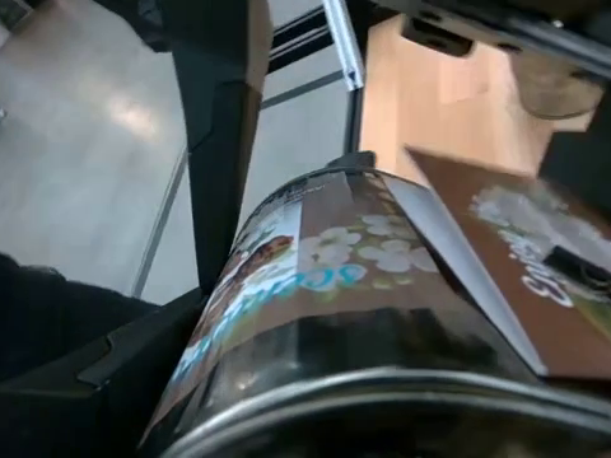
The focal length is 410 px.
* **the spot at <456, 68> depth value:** 42.8 cm.
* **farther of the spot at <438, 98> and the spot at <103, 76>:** The spot at <103, 76>.
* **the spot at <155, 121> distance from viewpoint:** 282.1 cm.
